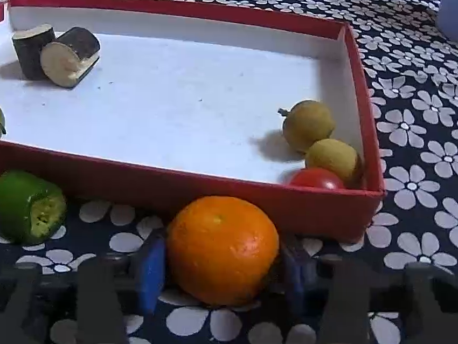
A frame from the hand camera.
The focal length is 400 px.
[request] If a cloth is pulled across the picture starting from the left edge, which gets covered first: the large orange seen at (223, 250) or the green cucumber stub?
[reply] The green cucumber stub
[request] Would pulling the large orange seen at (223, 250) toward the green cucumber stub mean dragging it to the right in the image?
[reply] No
